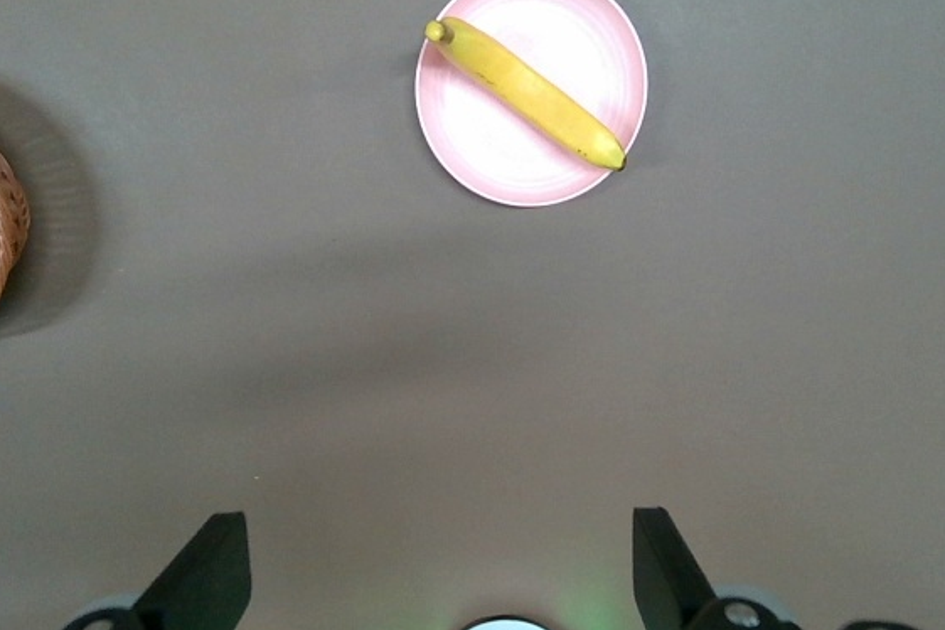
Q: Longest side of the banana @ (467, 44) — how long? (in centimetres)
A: 19.3 cm or so.
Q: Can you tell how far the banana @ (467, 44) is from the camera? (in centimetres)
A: Estimated at 52.5 cm.
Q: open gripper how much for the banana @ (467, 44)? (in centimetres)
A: Around 3.3 cm, I'd say.
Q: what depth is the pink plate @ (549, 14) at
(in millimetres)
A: The pink plate @ (549, 14) sits about 553 mm away.
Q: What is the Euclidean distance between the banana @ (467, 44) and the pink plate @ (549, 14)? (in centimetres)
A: Best guess: 8.3 cm.
